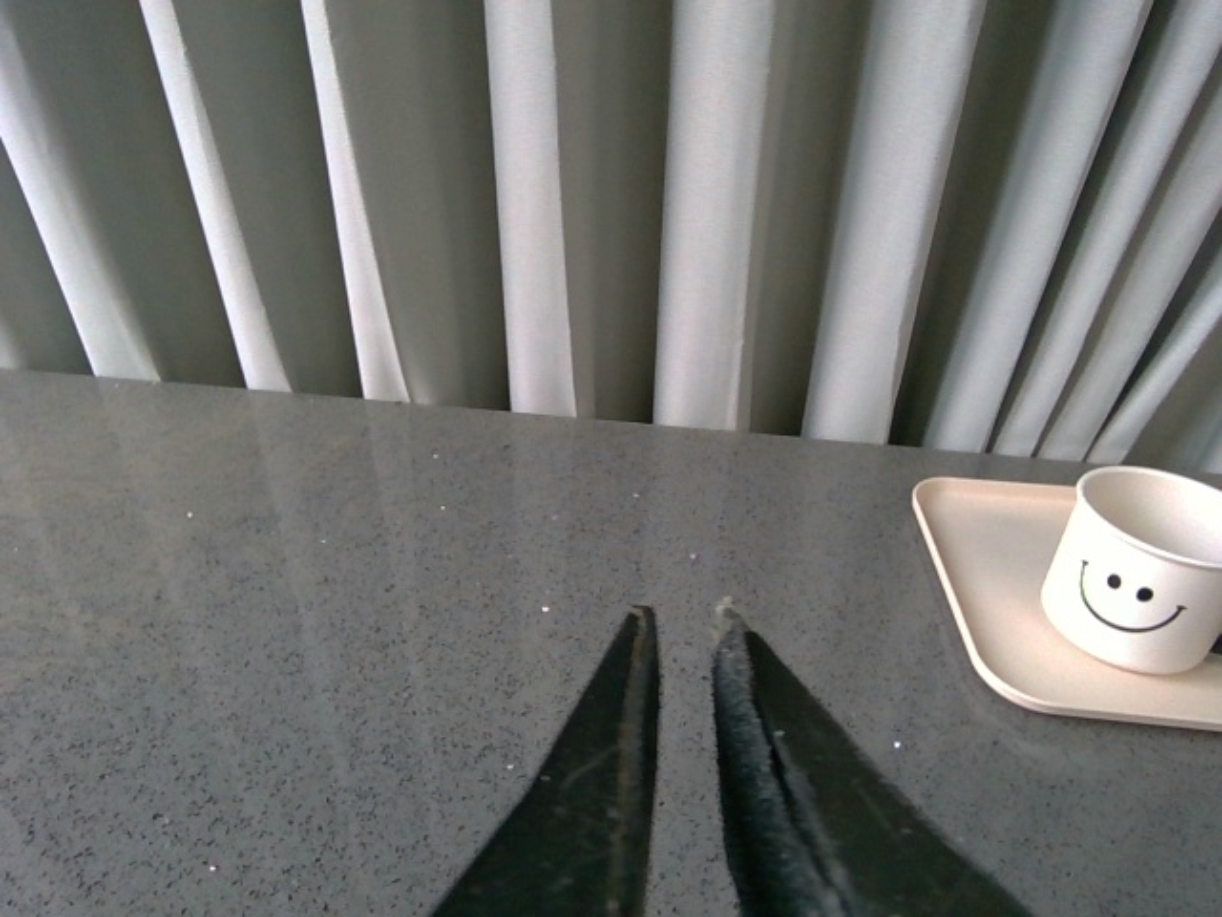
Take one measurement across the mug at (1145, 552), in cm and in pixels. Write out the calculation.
True span ≈ 11.8 cm
Endpoints: (1117, 666), (1165, 473)
Span in the image = sqrt((1165 - 1117)^2 + (666 - 473)^2) = 199 px
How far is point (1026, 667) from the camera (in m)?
0.427
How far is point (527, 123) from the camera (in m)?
0.533
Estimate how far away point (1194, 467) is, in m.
0.634
